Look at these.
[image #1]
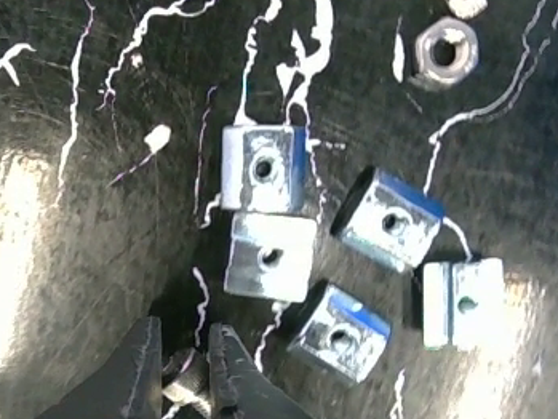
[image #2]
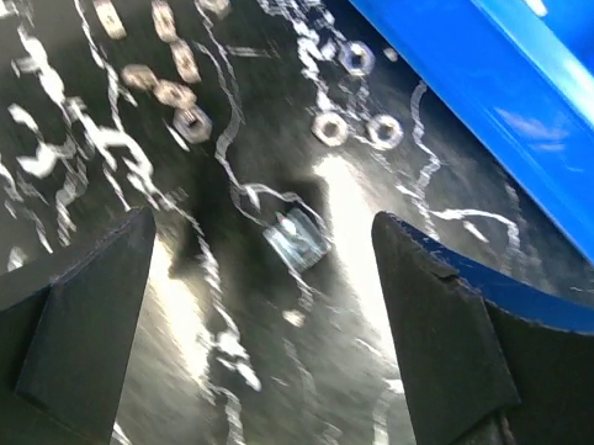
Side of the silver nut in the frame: left.
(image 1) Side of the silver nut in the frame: right.
